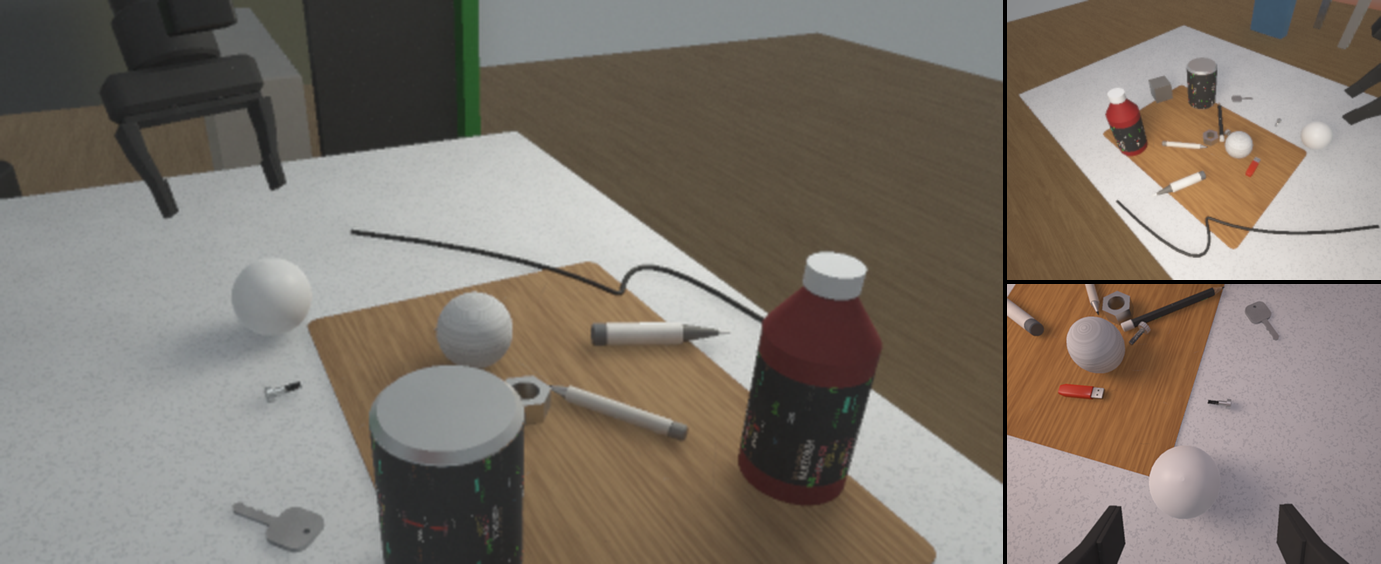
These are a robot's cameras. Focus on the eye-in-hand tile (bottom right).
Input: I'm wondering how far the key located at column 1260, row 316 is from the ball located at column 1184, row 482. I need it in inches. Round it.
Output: About 9 in.
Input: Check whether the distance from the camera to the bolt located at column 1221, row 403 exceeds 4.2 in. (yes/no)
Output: Yes.
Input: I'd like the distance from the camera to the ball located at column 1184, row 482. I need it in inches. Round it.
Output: About 7 in.
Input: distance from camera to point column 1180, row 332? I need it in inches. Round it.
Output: About 11 in.
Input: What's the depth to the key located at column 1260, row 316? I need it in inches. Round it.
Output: About 11 in.
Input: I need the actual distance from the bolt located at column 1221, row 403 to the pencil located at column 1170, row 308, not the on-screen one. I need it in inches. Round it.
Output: About 5 in.
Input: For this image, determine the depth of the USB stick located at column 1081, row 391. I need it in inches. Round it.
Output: About 10 in.
